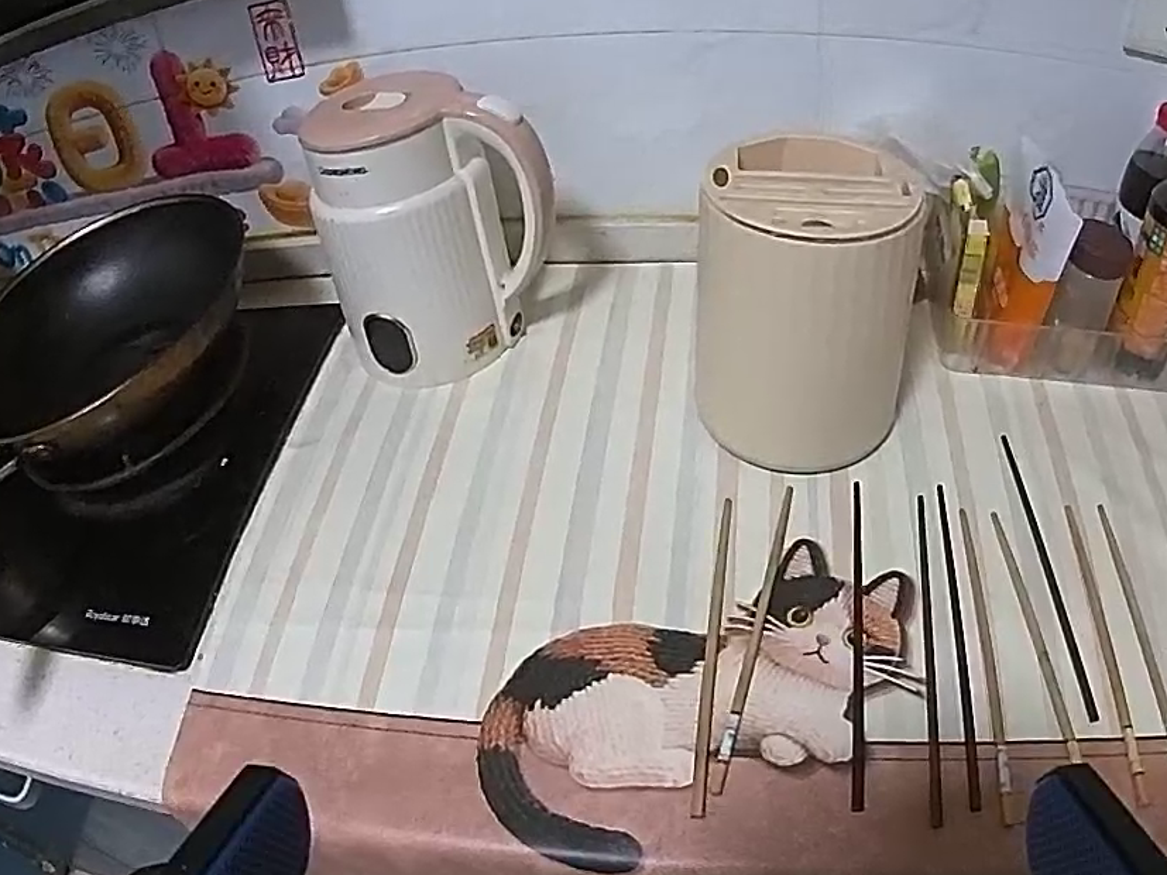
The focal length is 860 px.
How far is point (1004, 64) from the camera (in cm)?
56.5
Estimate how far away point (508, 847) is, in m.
0.432
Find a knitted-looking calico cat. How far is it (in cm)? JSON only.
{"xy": [600, 702], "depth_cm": 48.3}
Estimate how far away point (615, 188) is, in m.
0.697
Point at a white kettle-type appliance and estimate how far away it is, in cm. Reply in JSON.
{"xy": [404, 205], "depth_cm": 53.9}
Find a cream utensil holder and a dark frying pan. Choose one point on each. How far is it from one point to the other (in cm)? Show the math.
Cream utensil holder: pixel (812, 223), depth ≈ 45.5 cm
Dark frying pan: pixel (82, 350), depth ≈ 62.7 cm
Gap across the image ≈ 59.5 cm
Depth gap = 62.7 - 45.5 = 17.2 cm
Straight-line distance = sqrt(gap across the image^2 + depth gap^2) = sqrt(59.5^2 + 17.2^2) = 61.9 cm
